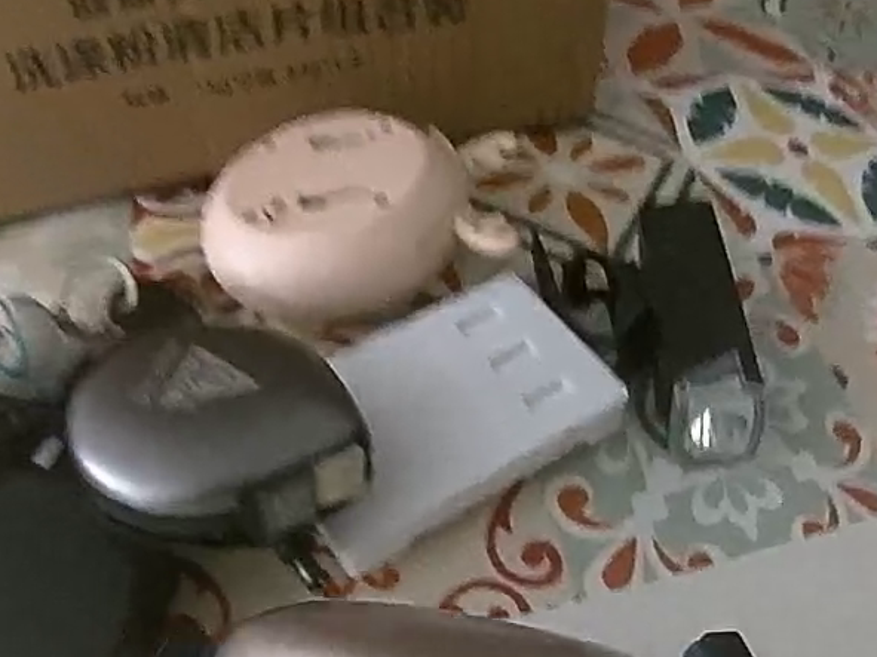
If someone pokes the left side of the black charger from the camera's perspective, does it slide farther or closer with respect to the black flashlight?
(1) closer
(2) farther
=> 1
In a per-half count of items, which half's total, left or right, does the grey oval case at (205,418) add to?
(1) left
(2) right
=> 1
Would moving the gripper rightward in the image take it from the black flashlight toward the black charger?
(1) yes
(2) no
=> 2
